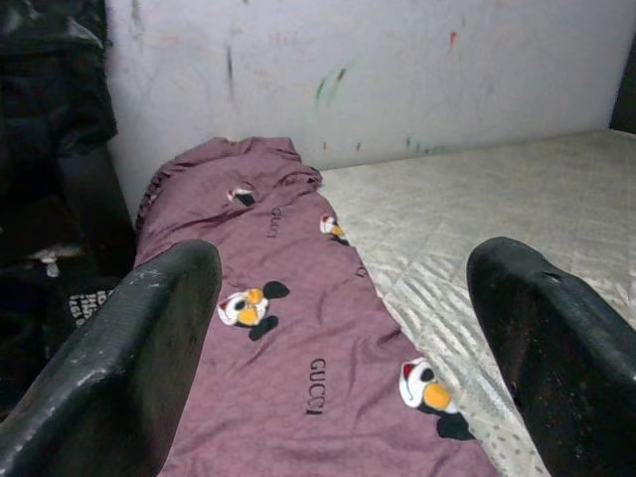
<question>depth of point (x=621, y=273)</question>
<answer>I'd say 761 mm.</answer>
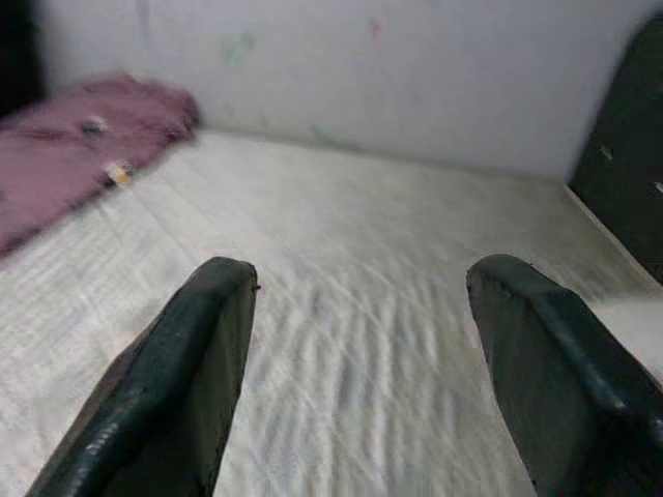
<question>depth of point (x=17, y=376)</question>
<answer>I'd say 553 mm.</answer>
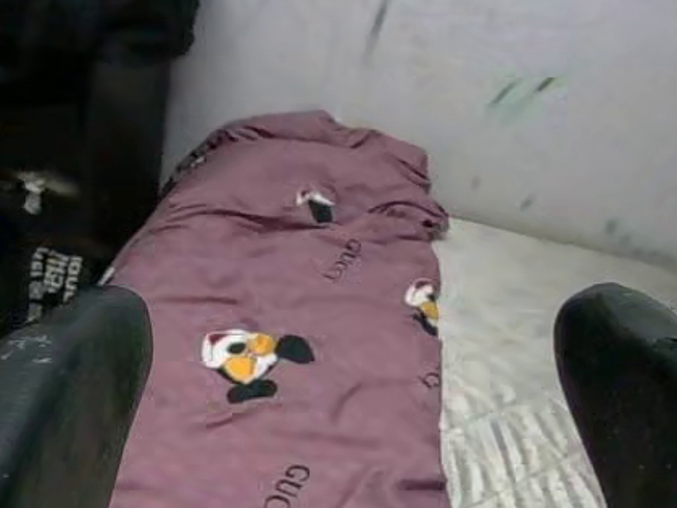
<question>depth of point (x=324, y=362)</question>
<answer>I'd say 786 mm.</answer>
